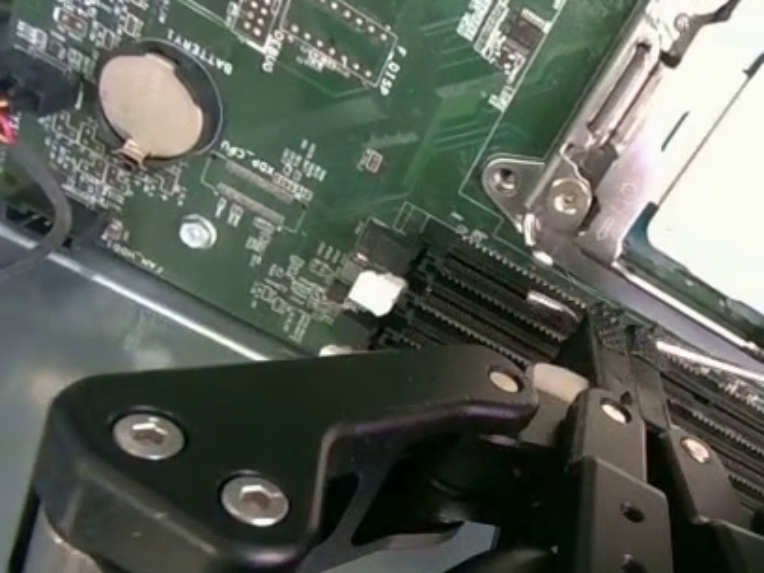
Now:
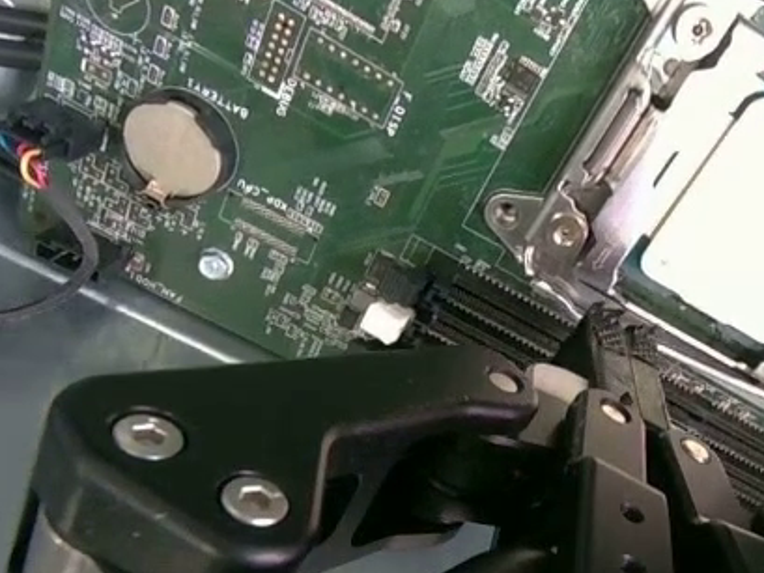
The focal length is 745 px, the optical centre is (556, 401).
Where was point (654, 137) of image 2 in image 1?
[663, 96]
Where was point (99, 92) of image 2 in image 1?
[74, 44]
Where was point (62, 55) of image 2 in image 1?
[33, 2]
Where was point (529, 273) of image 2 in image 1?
[529, 243]
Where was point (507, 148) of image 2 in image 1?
[506, 109]
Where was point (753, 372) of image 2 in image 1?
[763, 352]
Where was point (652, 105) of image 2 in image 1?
[661, 62]
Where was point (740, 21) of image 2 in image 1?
out of view
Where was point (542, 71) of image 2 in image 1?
[545, 26]
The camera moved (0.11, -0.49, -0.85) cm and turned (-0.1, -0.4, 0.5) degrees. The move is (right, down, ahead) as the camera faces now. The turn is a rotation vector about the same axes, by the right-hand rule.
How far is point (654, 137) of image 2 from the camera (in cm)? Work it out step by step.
In image 1: (663, 96)
Lens distortion: small
With the camera's turn undone = (663, 96) rotated by (0.1, 0.4, -0.5) degrees = (666, 93)
Disparity in y = 93 - 137 = -44 px
Pixels from centre = 93 - 401 = -308 px
Depth = (focal length * move down - pixels from centre * move ahead) / disparity = (745 * (-0.49) - (-308) * (-0.85)) / (-44) = (-365.05 - 261.8) / (-44) = -626.85 / (-44) = 14.2 cm
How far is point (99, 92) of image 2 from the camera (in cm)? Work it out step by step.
In image 1: (74, 44)
Lens distortion: too large to triangulate
Depth ~ 15.1 cm
